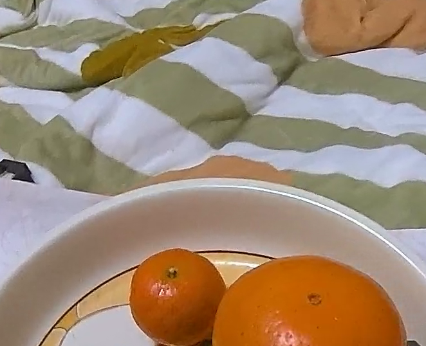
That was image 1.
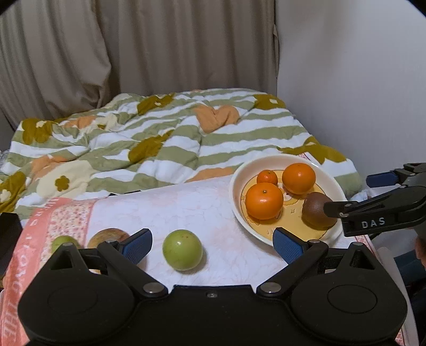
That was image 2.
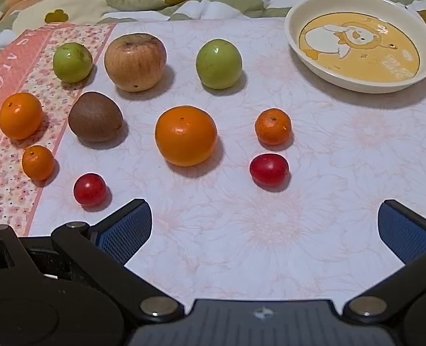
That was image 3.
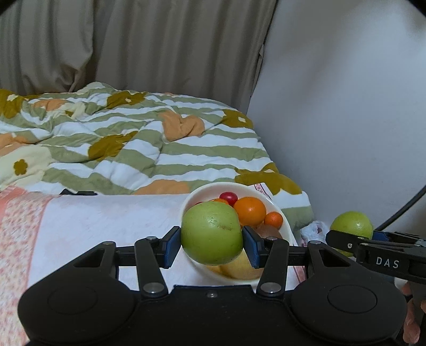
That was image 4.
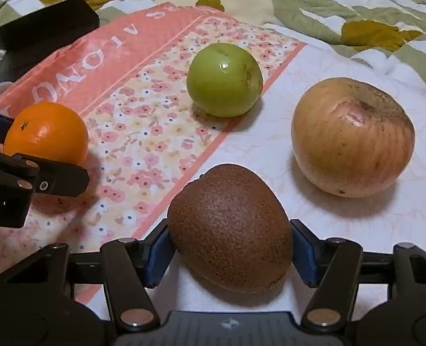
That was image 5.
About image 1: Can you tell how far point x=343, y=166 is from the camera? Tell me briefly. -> Point x=343, y=166 appears at a camera distance of 17.5 inches.
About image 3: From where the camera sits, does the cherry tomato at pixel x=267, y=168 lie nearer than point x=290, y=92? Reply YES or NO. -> YES
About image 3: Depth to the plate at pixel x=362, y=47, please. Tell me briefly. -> The depth of the plate at pixel x=362, y=47 is 16.3 inches.
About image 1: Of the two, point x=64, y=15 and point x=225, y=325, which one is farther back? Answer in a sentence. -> As for point x=64, y=15 and point x=225, y=325, the farther away is point x=64, y=15.
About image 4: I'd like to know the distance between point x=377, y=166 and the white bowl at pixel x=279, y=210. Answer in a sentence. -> The estimated distance from the white bowl at pixel x=279, y=210 to point x=377, y=166 is 18.8 inches.
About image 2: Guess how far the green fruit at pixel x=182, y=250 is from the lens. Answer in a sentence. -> The estimated depth of the green fruit at pixel x=182, y=250 from the camera is 9.1 inches.
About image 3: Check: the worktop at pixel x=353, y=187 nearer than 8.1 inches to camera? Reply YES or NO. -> NO
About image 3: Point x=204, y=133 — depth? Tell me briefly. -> Point x=204, y=133 has a depth from the camera of 12.7 inches.
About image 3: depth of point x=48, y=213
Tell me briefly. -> The depth at point x=48, y=213 is 13.3 inches.
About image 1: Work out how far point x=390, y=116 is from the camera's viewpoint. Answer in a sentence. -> Seen from the camera, point x=390, y=116 lies at a depth of 21.7 inches.
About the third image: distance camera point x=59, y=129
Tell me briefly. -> Point x=59, y=129 appears at a camera distance of 15.6 inches.
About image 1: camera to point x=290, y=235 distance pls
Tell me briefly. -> The depth of point x=290, y=235 is 7.7 inches.
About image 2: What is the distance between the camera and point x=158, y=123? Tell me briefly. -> The distance from the camera to point x=158, y=123 is 34.2 inches.
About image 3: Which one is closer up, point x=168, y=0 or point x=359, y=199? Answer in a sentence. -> Between point x=168, y=0 and point x=359, y=199, the lens is nearest to point x=359, y=199.
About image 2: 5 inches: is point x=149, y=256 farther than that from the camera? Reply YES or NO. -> YES
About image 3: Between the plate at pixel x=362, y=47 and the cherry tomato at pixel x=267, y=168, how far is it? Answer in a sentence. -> The plate at pixel x=362, y=47 lies at a distance from the cherry tomato at pixel x=267, y=168 of about 9.2 inches.
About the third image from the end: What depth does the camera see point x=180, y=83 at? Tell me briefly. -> Along the camera's viewing axis, point x=180, y=83 is 16.3 inches out.
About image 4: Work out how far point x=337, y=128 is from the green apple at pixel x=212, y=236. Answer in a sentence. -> In the real scene, point x=337, y=128 and the green apple at pixel x=212, y=236 are separated by 30.9 inches, point to point.
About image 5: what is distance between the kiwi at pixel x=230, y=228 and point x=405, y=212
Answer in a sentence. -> The distance separating the kiwi at pixel x=230, y=228 and point x=405, y=212 is roughly 5.1 inches.
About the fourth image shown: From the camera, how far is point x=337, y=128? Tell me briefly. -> The picture puts point x=337, y=128 at a depth of 26.4 inches.
